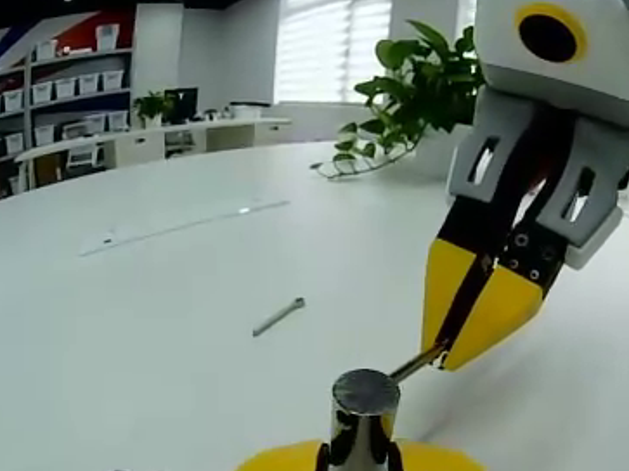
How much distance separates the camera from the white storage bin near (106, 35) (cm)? Estimated at 317.4 cm.
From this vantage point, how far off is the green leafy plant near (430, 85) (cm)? The green leafy plant near (430, 85) sits about 64.6 cm away.
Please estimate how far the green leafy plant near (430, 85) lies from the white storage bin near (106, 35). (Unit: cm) Just about 510.9 cm.
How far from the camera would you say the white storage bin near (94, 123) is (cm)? Its depth is about 357.2 cm.
